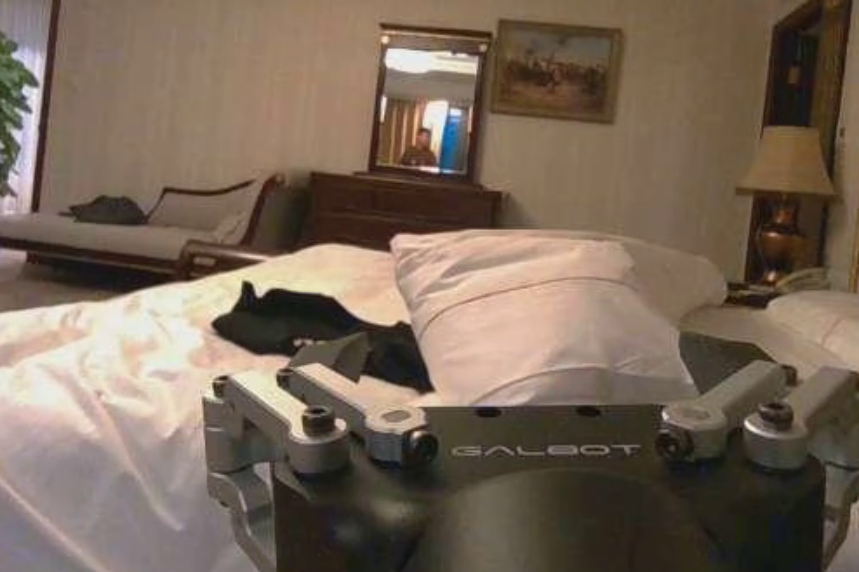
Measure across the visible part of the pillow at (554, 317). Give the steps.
True span ≈ 39.3 cm
Edge pixels: (412, 319), (660, 316)
Span in the image = √((660 - 412)² + (319 - 316)²) = 248 px
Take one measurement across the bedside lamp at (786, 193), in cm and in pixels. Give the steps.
True span ≈ 53.6 cm
Edge pixels: (768, 127), (801, 246)
Span in the image = √((801 - 768)² + (246 - 127)²) = 123 px
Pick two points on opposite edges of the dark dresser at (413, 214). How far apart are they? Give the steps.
True span ≈ 108.1 cm
Edge pixels: (312, 207), (497, 220)
Span in the image = √((497 - 312)² + (220 - 207)²) = 185 px
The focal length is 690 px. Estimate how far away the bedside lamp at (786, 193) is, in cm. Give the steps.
Distance = focal length × true span / span in the image = 690 × 53.6 / 123 = 300.7 cm
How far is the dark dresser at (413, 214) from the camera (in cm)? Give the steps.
Distance = focal length × true span / span in the image = 690 × 108.1 / 185 = 403.2 cm
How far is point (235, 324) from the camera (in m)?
1.175
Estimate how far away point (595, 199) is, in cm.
429.7
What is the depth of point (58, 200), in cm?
456.8
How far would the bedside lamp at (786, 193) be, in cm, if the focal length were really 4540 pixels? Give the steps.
Distance = focal length × true span / span in the image = 4540 × 53.6 / 123 = 1978.4 cm
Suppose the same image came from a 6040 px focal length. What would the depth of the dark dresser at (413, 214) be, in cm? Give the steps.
Distance = focal length × true span / span in the image = 6040 × 108.1 / 185 = 3529.3 cm
